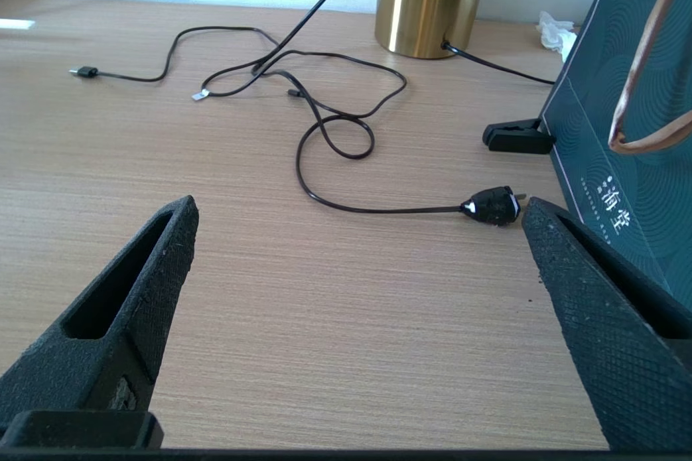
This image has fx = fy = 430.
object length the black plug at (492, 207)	4 centimetres.
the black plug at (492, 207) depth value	32 centimetres.
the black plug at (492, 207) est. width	3 centimetres.
